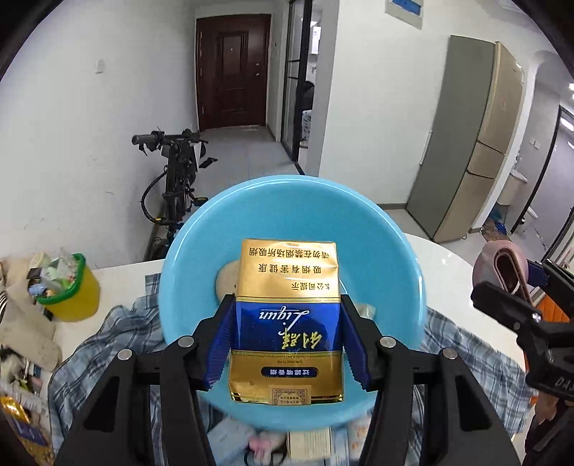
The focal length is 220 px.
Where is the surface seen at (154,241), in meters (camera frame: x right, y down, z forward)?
(-0.987, -0.002, 1.427)

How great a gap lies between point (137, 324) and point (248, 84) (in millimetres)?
3903

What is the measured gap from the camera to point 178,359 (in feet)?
0.209

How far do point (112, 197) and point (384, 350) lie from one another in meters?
1.277

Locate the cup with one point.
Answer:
[502,261]

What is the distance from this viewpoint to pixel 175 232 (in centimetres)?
96.1

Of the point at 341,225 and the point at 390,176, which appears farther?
the point at 390,176

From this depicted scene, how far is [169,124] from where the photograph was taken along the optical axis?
1751 millimetres

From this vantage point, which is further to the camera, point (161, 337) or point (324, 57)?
point (324, 57)

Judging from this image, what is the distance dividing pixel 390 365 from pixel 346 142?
1.551m

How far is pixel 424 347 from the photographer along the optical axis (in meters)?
0.266

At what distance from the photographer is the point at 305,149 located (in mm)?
2562

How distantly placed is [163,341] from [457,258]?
680 millimetres

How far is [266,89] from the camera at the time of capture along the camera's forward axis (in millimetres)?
3103

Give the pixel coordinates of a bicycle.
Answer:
[175,171]

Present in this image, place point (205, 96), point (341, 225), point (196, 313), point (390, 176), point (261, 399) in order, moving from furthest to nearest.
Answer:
point (205, 96) > point (390, 176) > point (341, 225) > point (196, 313) > point (261, 399)

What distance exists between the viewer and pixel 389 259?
27.1 centimetres

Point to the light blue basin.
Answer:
(287, 201)

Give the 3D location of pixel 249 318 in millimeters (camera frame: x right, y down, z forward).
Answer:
(-18, 37, 101)

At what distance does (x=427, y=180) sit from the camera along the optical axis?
1551mm
